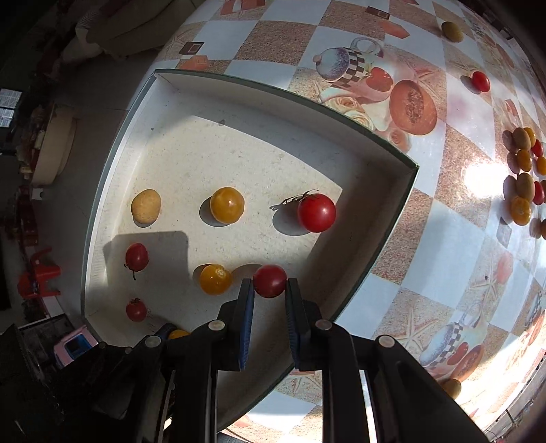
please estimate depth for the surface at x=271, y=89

102 mm

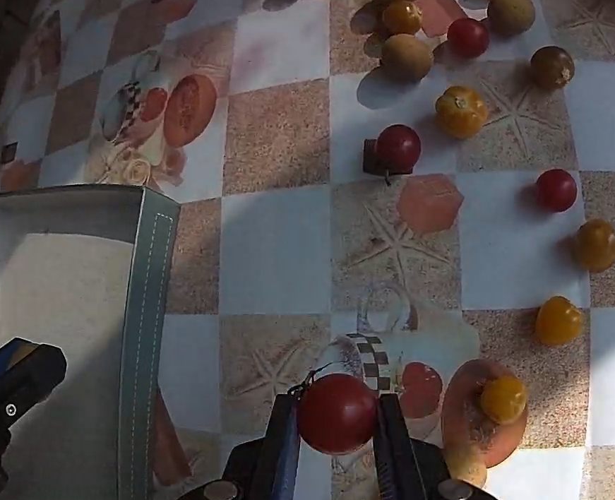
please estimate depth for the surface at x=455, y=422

182 mm

